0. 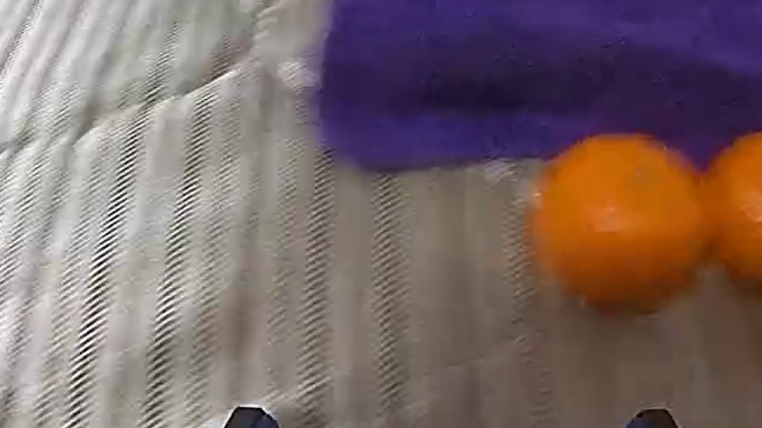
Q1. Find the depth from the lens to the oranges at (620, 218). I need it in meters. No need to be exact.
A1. 0.15

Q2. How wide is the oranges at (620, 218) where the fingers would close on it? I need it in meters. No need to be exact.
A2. 0.04

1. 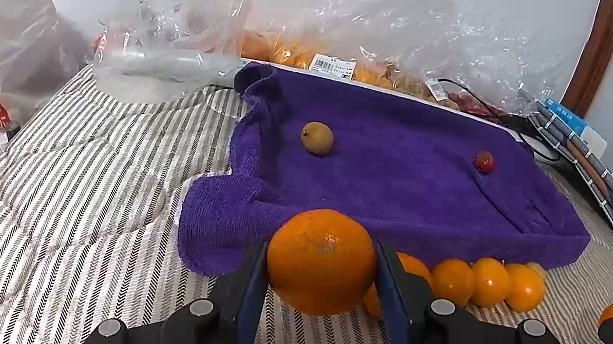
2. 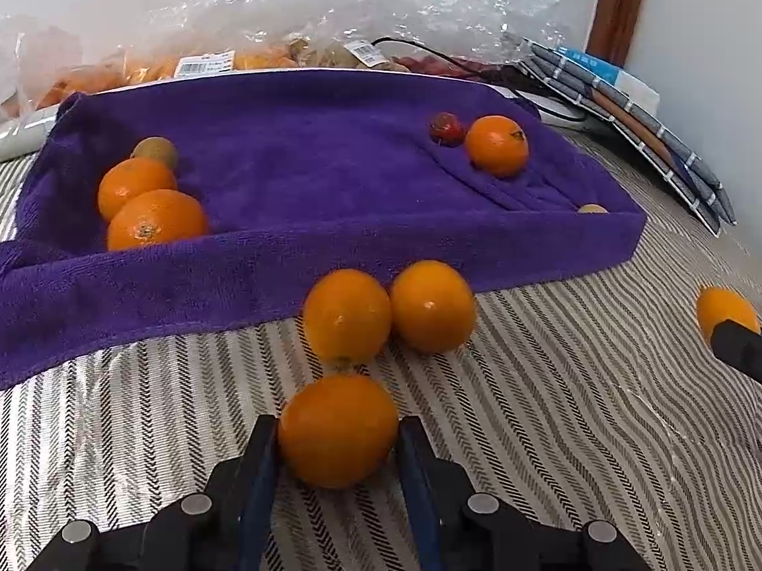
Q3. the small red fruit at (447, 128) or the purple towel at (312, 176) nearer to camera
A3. purple towel

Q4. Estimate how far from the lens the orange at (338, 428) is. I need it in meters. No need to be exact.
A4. 0.10

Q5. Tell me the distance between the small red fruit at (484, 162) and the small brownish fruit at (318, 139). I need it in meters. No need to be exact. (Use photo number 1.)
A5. 0.20

